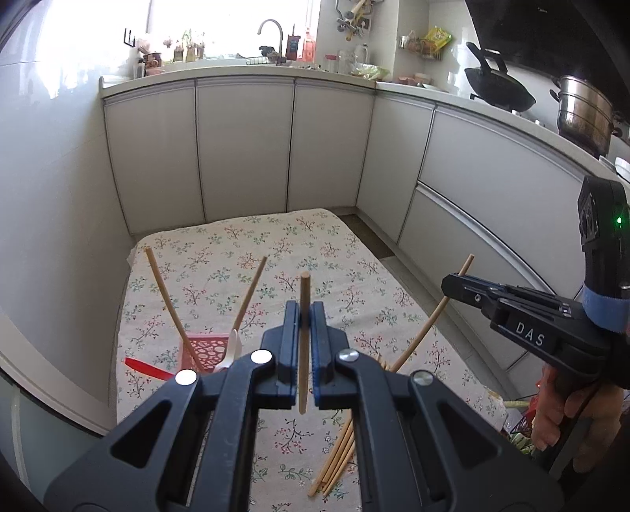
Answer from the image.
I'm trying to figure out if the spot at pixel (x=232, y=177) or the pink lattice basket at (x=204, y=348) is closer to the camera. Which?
pink lattice basket at (x=204, y=348)
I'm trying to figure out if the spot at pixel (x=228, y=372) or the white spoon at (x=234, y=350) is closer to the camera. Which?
spot at pixel (x=228, y=372)
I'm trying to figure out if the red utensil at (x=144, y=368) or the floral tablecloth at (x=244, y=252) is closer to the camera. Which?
red utensil
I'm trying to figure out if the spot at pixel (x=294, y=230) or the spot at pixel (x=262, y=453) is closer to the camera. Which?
spot at pixel (x=262, y=453)
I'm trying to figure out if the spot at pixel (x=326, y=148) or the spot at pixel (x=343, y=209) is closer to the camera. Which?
spot at pixel (x=326, y=148)
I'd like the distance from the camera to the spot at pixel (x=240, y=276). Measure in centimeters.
50.2
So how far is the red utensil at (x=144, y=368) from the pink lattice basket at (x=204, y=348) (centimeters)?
10.9
